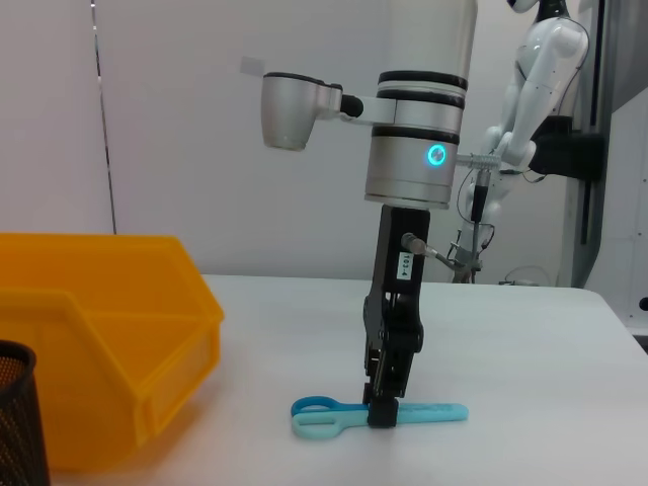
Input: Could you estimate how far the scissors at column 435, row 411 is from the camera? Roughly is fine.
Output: About 43 centimetres.
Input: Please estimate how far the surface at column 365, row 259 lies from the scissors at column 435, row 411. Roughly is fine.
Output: About 37 centimetres.
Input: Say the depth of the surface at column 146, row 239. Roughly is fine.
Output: About 46 centimetres.
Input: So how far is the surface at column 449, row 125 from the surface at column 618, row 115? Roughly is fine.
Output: About 167 centimetres.
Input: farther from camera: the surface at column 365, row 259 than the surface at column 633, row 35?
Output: No.
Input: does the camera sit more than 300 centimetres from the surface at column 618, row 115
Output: No.
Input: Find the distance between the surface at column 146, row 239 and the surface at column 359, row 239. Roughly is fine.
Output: About 37 centimetres.
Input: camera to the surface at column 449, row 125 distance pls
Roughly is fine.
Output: About 36 centimetres.
